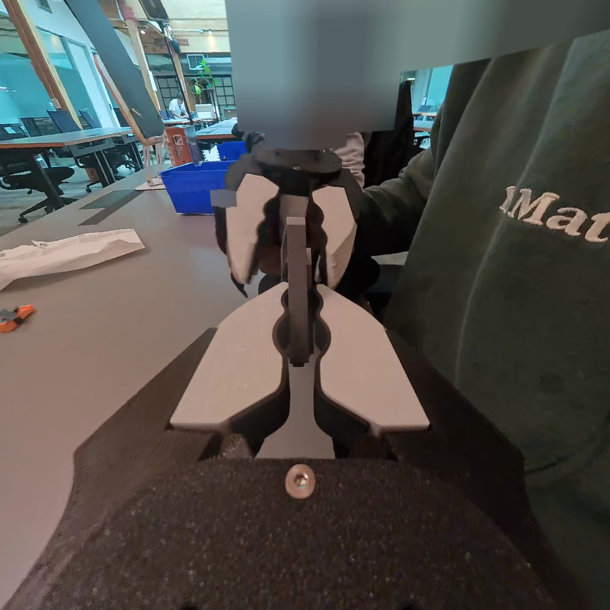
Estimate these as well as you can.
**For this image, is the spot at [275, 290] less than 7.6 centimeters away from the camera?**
nope

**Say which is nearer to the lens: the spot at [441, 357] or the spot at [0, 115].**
spot at [441, 357]

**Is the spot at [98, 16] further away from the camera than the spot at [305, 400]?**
yep

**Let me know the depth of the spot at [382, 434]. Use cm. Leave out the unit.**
6.2

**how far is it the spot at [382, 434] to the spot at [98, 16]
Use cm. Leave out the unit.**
143.8

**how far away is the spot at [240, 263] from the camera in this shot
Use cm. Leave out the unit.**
14.1

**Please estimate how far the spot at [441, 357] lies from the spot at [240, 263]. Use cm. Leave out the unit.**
16.5

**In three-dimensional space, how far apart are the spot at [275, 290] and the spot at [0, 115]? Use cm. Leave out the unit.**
750.2

